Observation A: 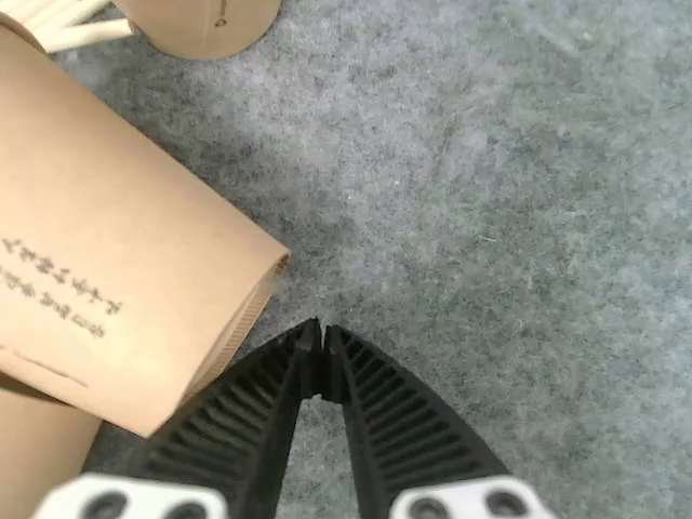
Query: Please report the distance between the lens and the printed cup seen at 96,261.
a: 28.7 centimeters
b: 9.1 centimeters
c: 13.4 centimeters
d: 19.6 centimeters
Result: b: 9.1 centimeters
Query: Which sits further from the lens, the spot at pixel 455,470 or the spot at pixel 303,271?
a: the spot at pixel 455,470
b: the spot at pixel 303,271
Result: b: the spot at pixel 303,271
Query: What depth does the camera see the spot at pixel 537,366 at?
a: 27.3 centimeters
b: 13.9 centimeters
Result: b: 13.9 centimeters
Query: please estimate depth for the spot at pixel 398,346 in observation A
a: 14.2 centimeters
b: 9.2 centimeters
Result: a: 14.2 centimeters
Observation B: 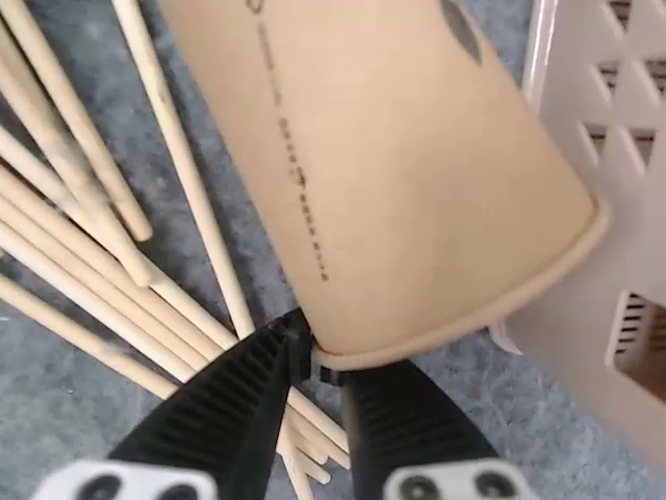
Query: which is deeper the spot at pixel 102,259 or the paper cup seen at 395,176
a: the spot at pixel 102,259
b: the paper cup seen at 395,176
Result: a: the spot at pixel 102,259
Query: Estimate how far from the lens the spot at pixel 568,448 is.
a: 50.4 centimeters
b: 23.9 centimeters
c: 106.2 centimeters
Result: b: 23.9 centimeters
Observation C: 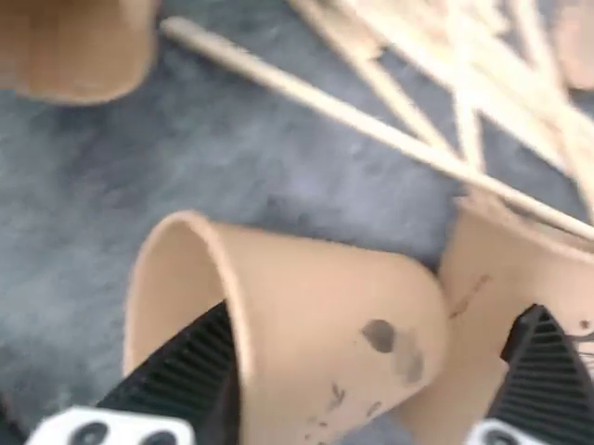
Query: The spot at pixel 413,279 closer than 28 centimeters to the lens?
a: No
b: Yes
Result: b: Yes
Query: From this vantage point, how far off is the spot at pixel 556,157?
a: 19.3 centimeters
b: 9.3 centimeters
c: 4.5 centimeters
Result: a: 19.3 centimeters
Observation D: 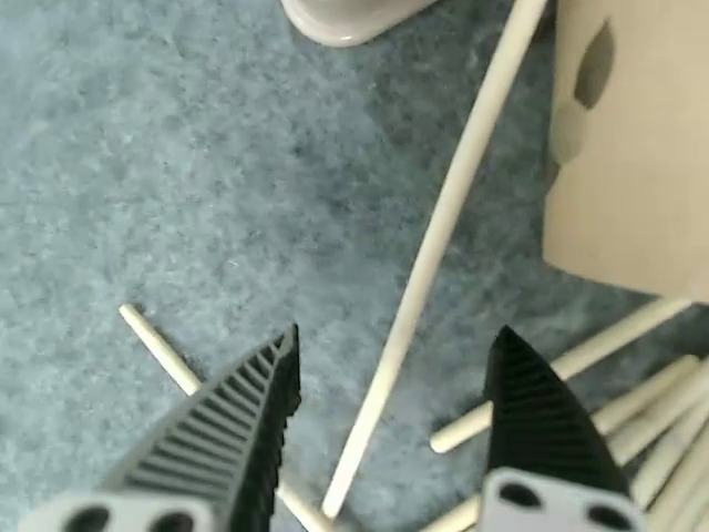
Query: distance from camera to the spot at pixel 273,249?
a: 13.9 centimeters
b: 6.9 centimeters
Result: a: 13.9 centimeters
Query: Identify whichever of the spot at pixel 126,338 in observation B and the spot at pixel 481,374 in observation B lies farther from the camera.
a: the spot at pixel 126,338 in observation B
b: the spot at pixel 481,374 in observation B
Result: b: the spot at pixel 481,374 in observation B
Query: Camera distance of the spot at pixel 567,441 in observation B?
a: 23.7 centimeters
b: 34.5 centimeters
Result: a: 23.7 centimeters
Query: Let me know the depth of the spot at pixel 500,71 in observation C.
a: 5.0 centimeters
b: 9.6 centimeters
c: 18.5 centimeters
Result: c: 18.5 centimeters
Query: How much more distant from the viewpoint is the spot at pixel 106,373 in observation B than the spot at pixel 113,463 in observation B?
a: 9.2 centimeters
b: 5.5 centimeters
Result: a: 9.2 centimeters
